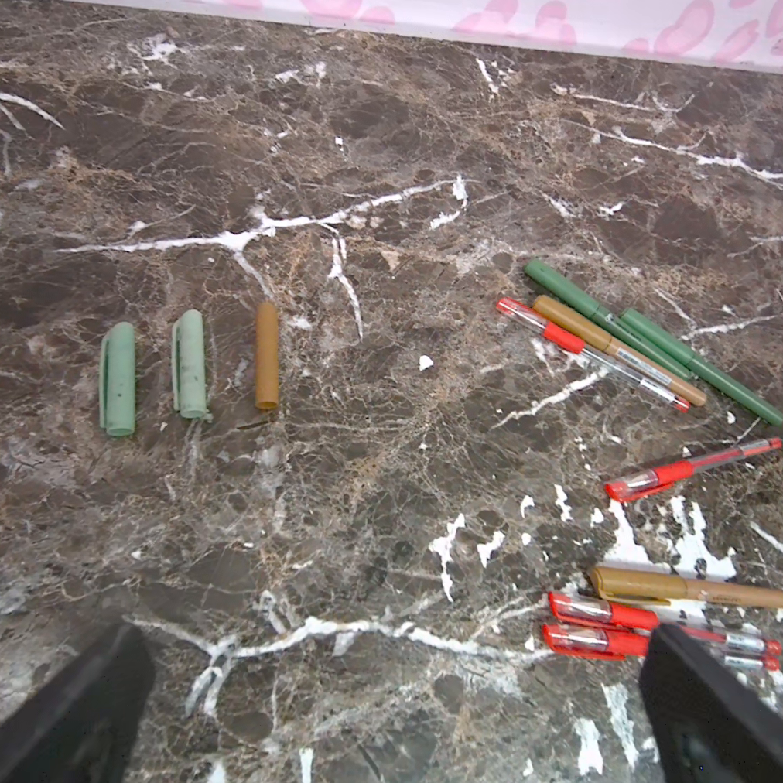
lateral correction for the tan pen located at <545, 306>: right
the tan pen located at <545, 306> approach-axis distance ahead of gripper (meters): 0.275
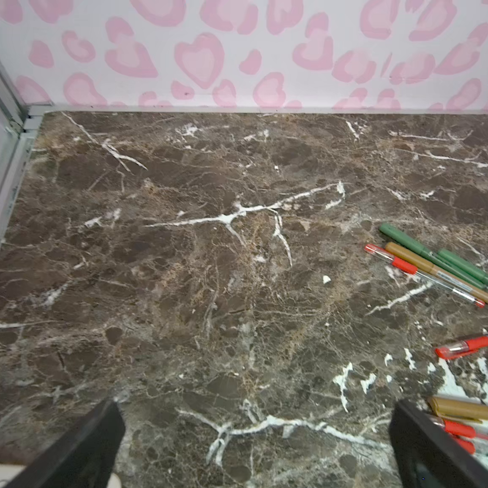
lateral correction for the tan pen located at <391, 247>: right
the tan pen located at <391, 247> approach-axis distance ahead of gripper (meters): 0.260
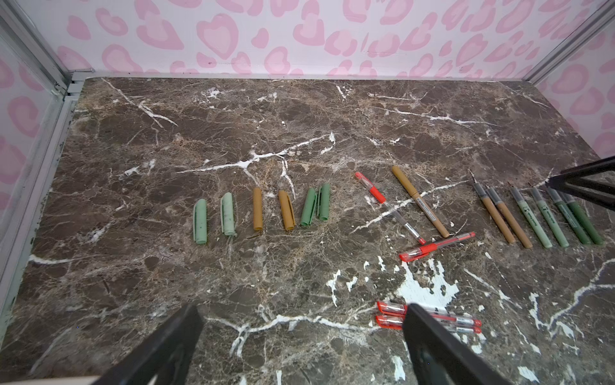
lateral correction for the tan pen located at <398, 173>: right
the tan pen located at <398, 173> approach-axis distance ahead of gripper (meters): 0.299
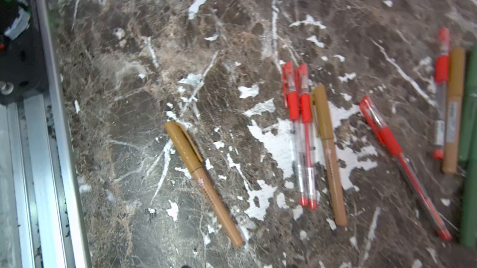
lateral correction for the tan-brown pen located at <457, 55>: right
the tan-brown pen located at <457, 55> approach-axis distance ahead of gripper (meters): 0.184
